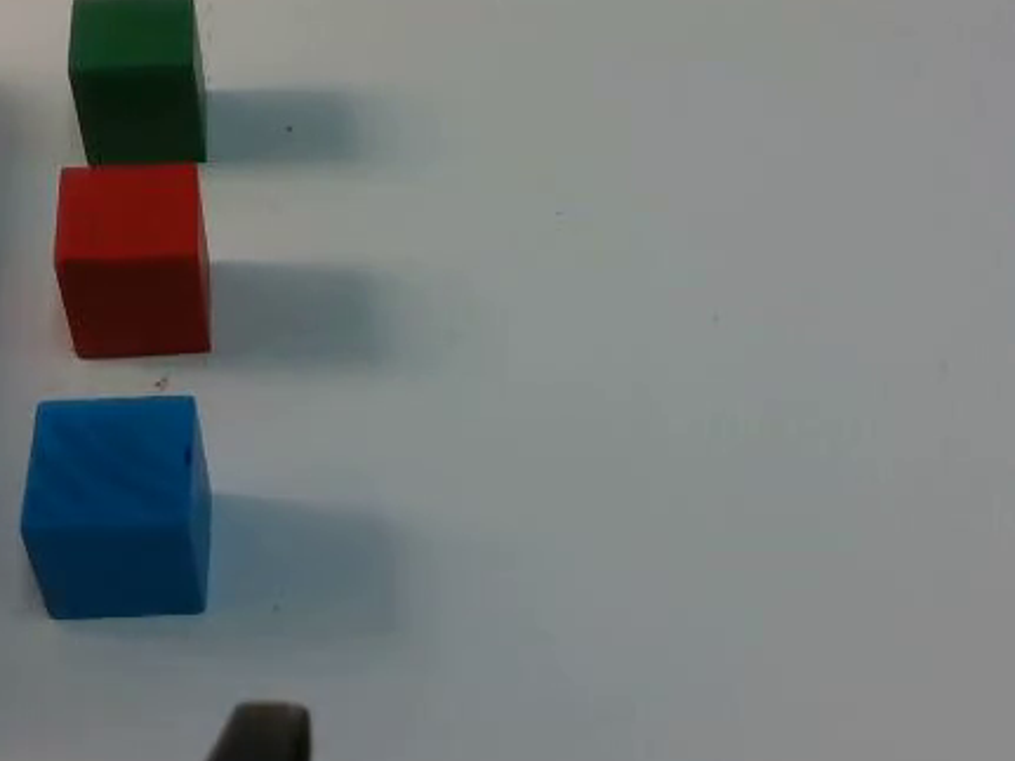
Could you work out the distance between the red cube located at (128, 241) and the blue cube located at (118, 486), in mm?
110
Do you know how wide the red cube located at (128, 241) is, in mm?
50
